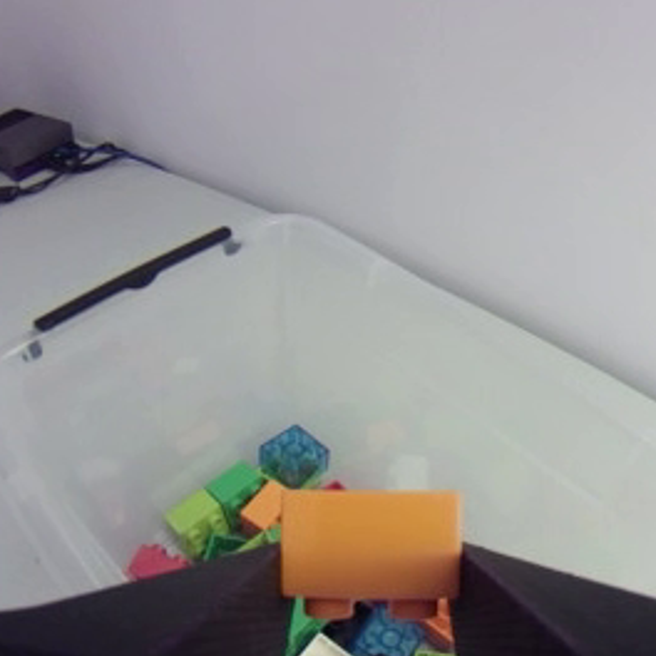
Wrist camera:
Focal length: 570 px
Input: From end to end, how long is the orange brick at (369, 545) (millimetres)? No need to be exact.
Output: The length of the orange brick at (369, 545) is about 31 mm.
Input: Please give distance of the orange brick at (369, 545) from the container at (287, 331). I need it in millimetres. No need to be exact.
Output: The Euclidean distance from the orange brick at (369, 545) to the container at (287, 331) measures 227 mm.
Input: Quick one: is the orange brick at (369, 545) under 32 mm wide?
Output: yes
